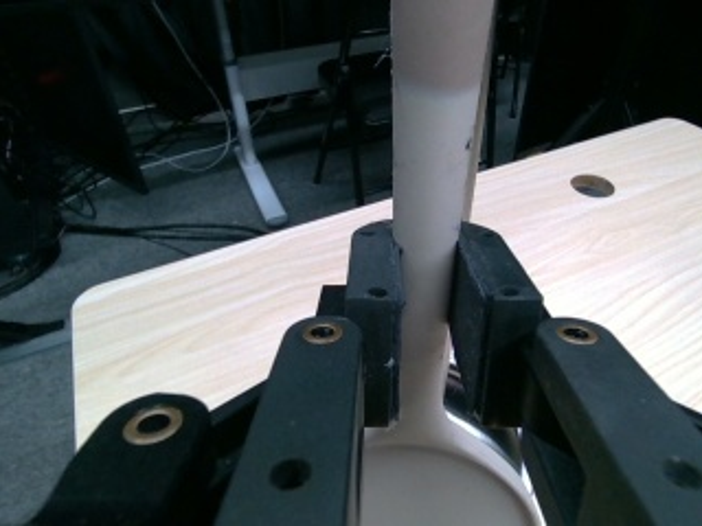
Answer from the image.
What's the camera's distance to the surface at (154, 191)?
64.8 inches

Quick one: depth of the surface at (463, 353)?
3.6 inches

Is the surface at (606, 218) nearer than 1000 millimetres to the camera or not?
yes

